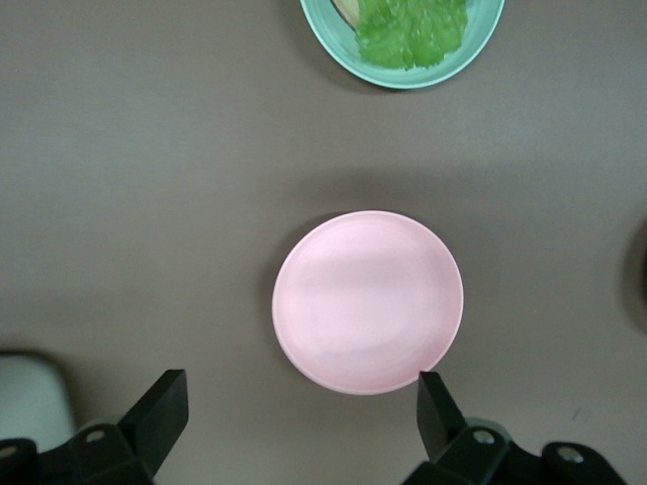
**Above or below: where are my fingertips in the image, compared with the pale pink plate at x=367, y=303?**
below

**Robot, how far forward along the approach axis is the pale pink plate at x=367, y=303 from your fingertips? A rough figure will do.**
about 10 inches

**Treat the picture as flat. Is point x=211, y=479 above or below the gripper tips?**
below

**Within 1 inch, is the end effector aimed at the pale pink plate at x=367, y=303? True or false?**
false

